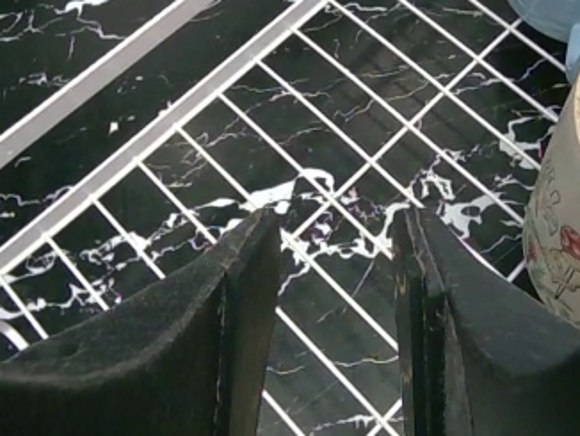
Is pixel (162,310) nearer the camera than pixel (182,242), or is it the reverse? Pixel (162,310)
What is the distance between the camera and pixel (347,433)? Around 332 millimetres
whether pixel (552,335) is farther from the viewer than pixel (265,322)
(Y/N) N
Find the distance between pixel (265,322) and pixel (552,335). Around 82 millimetres
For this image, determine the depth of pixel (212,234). Around 379 millimetres
